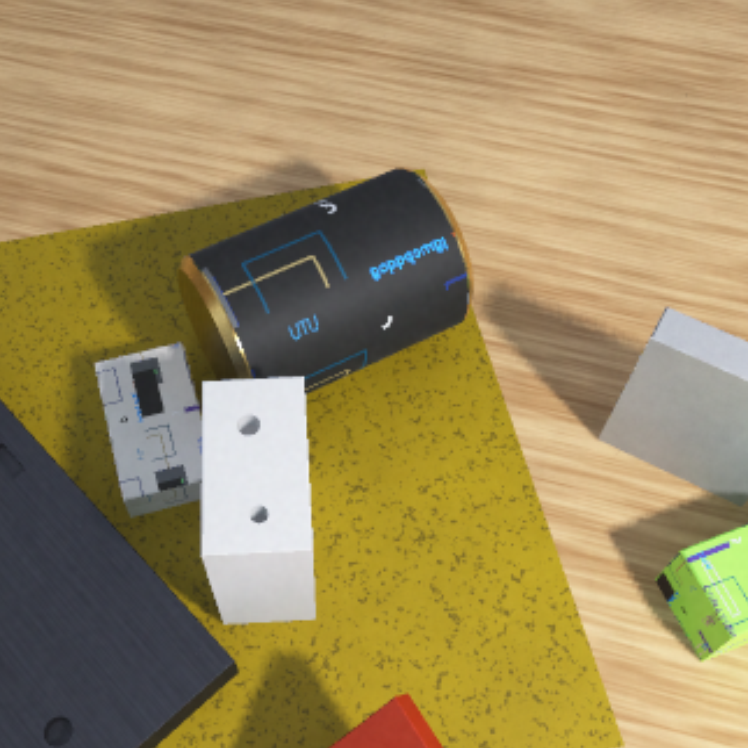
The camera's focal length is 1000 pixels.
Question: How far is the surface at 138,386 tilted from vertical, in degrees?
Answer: Approx. 90°

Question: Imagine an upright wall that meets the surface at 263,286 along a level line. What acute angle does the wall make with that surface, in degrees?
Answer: Approx. 76°

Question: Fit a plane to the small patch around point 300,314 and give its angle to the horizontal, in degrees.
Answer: Approx. 39°

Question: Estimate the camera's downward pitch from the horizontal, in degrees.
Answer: Approx. 59°

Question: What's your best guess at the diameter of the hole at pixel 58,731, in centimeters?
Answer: Approx. 1 centimeter

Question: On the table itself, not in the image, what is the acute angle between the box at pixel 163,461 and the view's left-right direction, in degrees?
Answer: Approx. 73°

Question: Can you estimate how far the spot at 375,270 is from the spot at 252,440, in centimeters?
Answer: Approx. 9 centimeters

